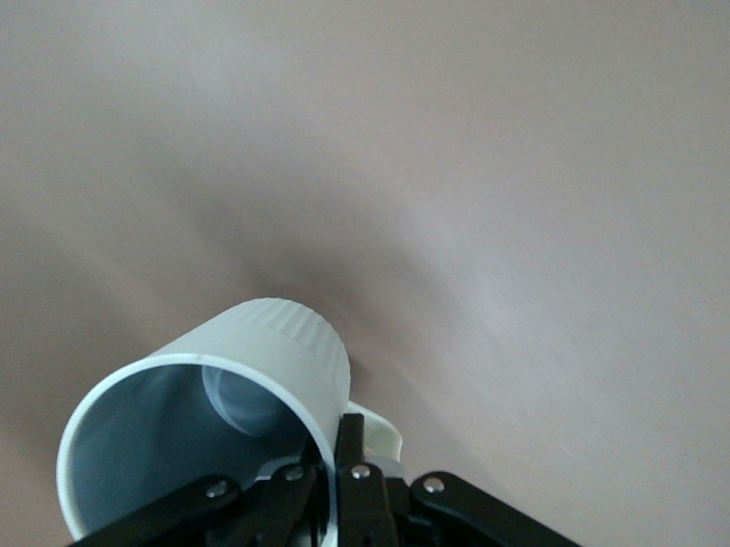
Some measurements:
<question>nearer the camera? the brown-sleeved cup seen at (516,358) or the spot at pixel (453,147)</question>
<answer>This photo doesn't show any brown-sleeved cup.</answer>
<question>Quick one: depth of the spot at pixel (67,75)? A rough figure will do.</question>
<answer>It's about 0.29 meters away.</answer>
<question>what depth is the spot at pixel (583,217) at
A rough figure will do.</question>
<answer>0.26 meters from the camera.</answer>
